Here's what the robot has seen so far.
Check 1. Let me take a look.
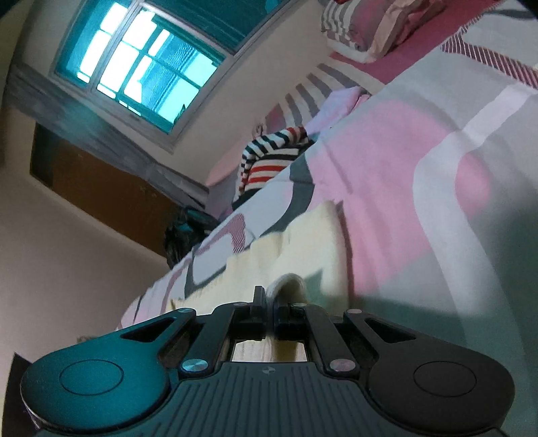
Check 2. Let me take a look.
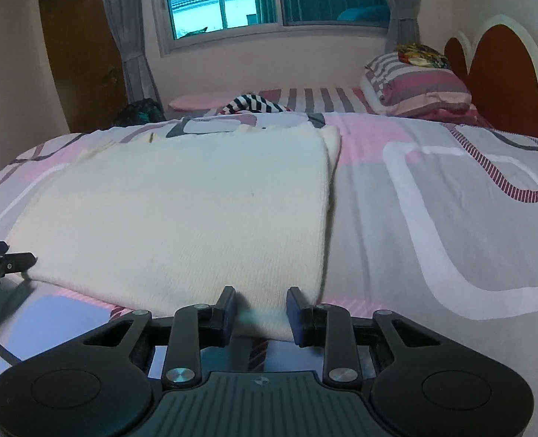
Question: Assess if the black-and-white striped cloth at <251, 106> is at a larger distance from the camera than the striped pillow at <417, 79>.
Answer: No

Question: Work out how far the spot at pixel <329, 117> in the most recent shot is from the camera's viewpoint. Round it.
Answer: Approximately 0.40m

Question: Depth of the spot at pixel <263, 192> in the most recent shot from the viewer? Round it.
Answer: Approximately 0.25m

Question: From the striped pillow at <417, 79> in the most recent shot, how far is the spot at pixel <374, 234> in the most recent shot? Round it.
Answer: Approximately 1.22m

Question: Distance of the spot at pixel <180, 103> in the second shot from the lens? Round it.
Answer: Approximately 1.63m

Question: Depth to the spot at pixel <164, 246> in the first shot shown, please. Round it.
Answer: Approximately 0.92m

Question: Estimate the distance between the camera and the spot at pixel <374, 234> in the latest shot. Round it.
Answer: Approximately 0.19m

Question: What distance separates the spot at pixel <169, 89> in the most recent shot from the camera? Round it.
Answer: Approximately 1.80m

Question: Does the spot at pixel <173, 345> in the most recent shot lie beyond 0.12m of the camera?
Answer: No

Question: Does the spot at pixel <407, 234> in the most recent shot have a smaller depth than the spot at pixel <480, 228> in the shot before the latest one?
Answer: No

